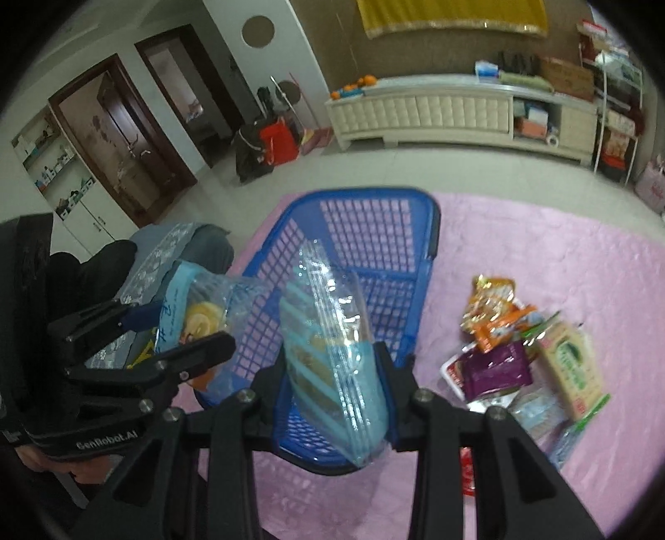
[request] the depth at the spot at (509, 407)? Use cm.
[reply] Maybe 17.0cm.
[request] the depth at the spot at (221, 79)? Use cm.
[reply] Maybe 208.4cm.
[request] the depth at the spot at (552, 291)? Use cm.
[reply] Maybe 23.4cm.
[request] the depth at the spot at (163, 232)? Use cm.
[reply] Maybe 76.7cm.
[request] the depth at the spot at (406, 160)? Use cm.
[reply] Maybe 125.3cm.
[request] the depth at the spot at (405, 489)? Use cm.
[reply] Maybe 17.2cm.
